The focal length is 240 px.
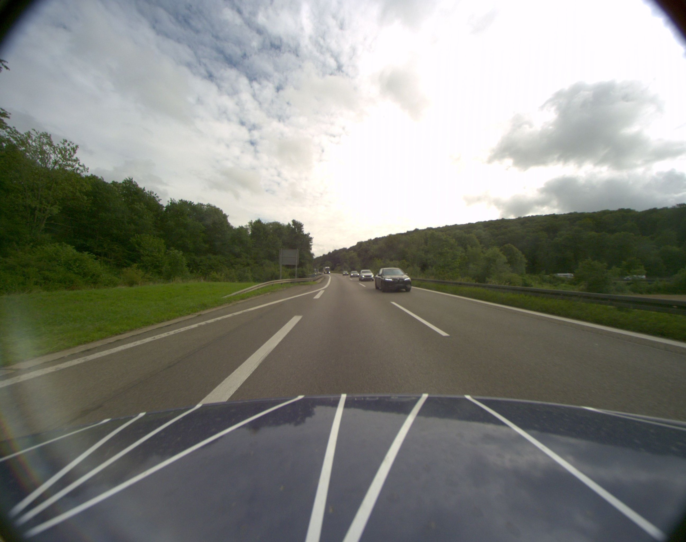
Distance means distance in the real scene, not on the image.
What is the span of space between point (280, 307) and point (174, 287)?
478 inches

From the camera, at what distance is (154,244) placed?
39.3m

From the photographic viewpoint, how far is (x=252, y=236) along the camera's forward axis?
65806mm

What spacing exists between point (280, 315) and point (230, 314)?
2028mm

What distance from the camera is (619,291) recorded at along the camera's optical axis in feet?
242

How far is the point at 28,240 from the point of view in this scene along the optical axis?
88.6 ft

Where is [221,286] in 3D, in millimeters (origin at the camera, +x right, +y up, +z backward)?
(-10759, -1102, -21151)

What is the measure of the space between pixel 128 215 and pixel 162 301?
128ft

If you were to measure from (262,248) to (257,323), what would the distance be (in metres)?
54.2

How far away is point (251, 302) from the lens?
44.6 ft

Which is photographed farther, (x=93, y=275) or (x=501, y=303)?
(x=93, y=275)

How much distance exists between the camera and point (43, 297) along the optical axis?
36.9 ft

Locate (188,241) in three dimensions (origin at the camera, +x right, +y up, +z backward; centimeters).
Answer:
(-2883, 592, -4441)

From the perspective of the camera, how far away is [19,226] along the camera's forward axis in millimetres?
25883

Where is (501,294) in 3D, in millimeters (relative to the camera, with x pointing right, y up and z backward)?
(6971, -909, -10651)

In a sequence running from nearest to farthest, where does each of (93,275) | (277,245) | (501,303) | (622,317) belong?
(622,317) < (501,303) < (93,275) < (277,245)

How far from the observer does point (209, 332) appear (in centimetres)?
699

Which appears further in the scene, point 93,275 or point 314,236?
point 314,236

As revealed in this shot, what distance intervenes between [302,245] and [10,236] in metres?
54.4

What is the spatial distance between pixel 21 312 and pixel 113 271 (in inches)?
1412

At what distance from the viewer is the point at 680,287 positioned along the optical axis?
256ft

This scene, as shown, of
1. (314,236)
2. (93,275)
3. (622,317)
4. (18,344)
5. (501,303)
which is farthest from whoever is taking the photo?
(314,236)

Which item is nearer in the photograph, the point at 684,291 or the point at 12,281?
the point at 12,281
